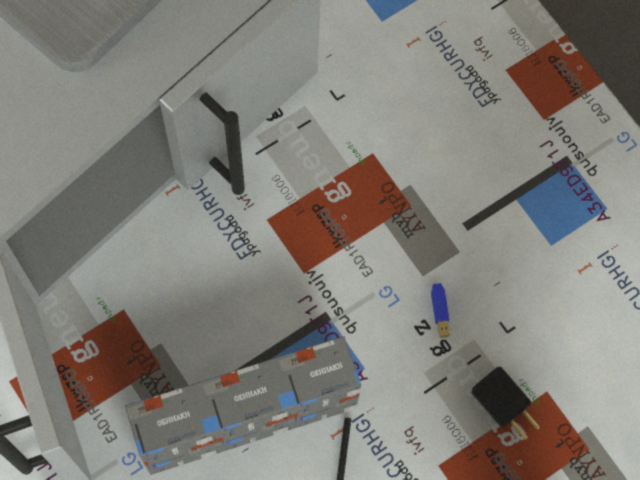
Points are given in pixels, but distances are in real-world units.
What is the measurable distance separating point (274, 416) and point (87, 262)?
22.2 centimetres

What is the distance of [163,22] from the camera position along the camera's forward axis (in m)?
1.074

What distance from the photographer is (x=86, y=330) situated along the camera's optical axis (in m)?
1.174

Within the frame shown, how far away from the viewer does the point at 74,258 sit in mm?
1179

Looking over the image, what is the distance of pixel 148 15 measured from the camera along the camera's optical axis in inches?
42.36

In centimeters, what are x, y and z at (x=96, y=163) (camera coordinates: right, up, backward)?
(-18.4, 6.3, -120.5)

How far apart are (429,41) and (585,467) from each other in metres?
0.383

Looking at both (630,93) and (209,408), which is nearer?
(209,408)

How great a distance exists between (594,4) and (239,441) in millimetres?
1328

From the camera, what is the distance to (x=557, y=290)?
3.909 ft

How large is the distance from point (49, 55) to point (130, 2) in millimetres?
73

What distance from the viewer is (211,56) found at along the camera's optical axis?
3.499 ft

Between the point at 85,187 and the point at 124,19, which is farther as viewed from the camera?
the point at 85,187

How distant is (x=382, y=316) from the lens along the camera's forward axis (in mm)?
1182

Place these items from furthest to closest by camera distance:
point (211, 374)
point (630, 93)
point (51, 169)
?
1. point (630, 93)
2. point (211, 374)
3. point (51, 169)

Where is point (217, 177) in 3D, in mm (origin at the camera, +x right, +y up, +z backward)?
(-85, 52, -1217)

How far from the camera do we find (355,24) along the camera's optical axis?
1.262 meters

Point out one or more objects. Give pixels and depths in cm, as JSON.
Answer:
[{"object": "box", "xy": [244, 405], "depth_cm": 106.8}, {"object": "charger", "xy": [502, 399], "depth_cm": 114.2}]
